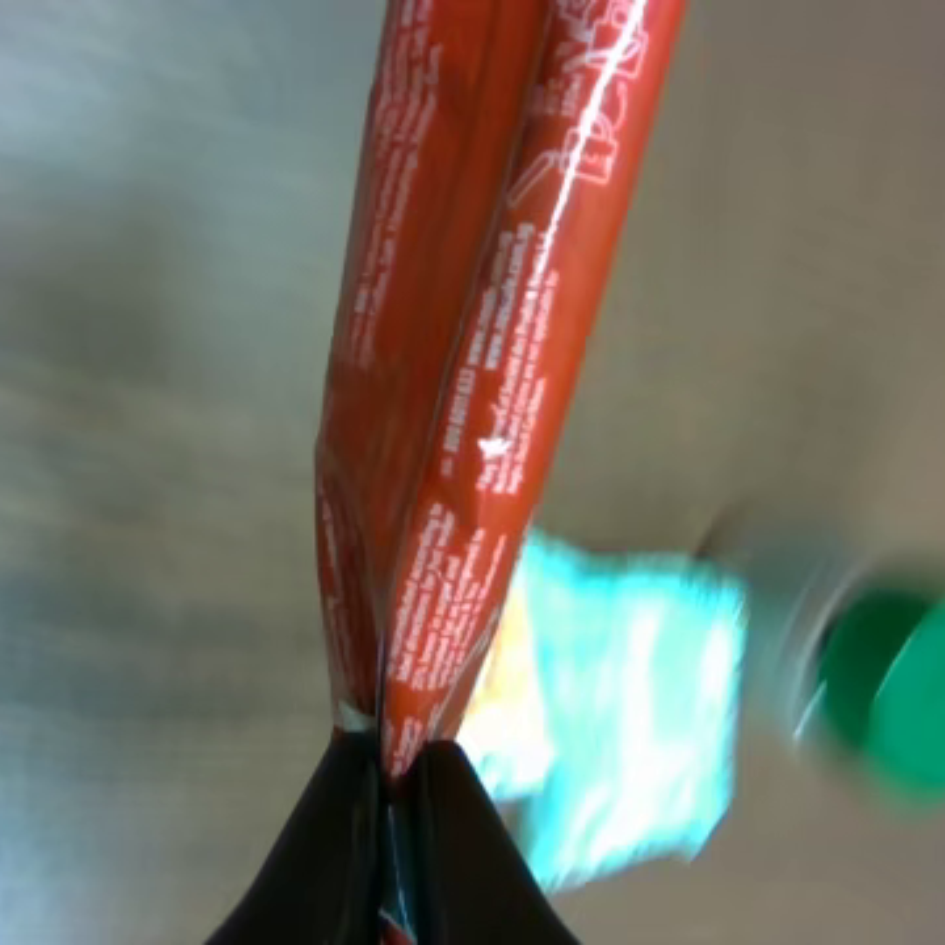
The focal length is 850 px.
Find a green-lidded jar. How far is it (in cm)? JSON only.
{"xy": [885, 641], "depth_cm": 23.4}
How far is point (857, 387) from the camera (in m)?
0.317
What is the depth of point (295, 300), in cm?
23.0
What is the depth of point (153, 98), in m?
0.207
